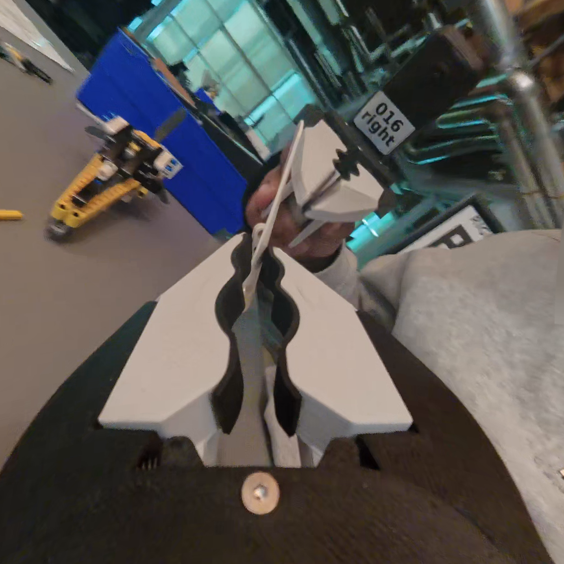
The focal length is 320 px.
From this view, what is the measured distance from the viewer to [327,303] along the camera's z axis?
3.86 inches

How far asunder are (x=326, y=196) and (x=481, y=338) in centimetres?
21.2

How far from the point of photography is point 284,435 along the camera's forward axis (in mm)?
252

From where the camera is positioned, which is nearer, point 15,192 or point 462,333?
point 15,192

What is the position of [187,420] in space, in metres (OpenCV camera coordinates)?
(-0.020, 0.028, 0.065)

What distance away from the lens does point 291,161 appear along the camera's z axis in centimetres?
15.6

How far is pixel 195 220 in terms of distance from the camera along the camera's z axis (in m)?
0.509

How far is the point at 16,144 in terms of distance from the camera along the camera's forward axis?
0.728 feet

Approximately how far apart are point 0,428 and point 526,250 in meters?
0.416

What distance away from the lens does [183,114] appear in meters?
0.338

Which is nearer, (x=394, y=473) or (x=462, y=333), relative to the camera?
(x=394, y=473)

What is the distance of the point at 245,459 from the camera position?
21.3cm

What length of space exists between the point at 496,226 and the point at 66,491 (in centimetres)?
93.7

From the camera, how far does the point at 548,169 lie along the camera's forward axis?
7.764ft

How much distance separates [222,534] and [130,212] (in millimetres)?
326

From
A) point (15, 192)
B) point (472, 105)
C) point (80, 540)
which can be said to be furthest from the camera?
point (472, 105)

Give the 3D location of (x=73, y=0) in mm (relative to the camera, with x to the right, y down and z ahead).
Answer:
(-1205, -1632, 1738)

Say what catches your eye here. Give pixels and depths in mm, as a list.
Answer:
- thin white Lego blade (282, 185): 147 mm
